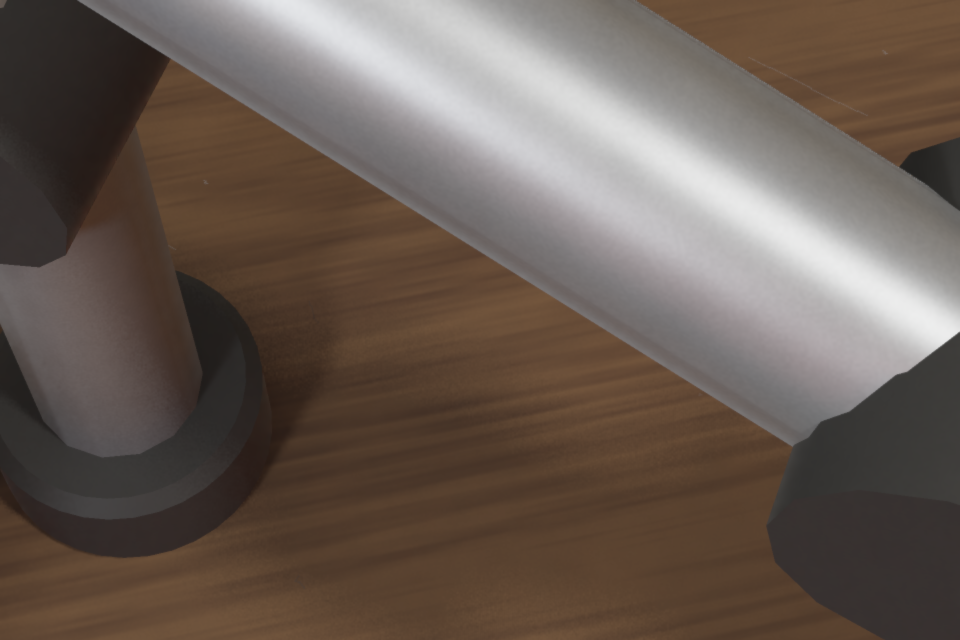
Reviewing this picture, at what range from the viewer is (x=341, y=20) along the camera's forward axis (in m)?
0.29

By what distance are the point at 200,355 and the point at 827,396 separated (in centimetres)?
28.4

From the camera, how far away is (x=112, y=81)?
40.9 cm

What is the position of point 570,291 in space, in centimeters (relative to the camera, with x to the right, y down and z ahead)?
(1.3, -0.4, 30.6)

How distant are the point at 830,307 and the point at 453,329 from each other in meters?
0.31

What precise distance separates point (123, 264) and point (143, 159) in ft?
0.08

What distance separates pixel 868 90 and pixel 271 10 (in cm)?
37.3

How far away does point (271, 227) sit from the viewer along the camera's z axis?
0.61 m

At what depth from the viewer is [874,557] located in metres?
0.30

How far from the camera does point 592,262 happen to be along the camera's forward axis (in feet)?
0.98

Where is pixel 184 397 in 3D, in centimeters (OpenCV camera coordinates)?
(-7.5, 2.0, 53.9)

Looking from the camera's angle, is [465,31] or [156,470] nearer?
[465,31]

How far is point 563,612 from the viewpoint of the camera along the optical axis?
1.838ft

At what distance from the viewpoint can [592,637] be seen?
21.94 inches

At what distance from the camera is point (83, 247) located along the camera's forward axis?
452 mm

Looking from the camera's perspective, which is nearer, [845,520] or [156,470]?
[845,520]

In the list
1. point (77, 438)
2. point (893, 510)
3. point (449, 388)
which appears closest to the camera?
point (893, 510)

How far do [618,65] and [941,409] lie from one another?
6.5cm

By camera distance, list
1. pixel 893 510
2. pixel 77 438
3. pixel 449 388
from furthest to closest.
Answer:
pixel 449 388
pixel 77 438
pixel 893 510

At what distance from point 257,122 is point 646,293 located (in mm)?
347

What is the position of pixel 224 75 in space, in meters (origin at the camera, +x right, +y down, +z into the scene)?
(-0.036, -0.035, 0.304)

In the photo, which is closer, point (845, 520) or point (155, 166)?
point (845, 520)

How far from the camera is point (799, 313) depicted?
0.29m
